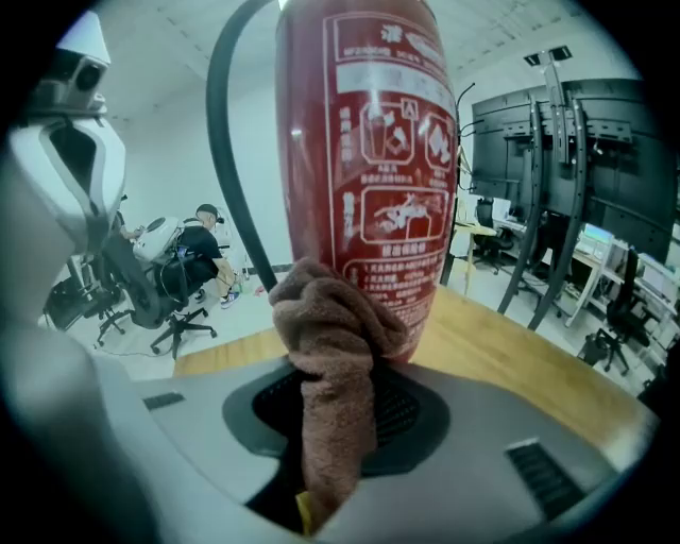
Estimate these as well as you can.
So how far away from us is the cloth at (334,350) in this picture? ~2.8 inches
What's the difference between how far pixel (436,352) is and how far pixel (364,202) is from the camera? ~5.8 inches
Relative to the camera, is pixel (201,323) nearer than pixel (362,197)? No
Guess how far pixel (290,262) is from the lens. ~83.5 inches
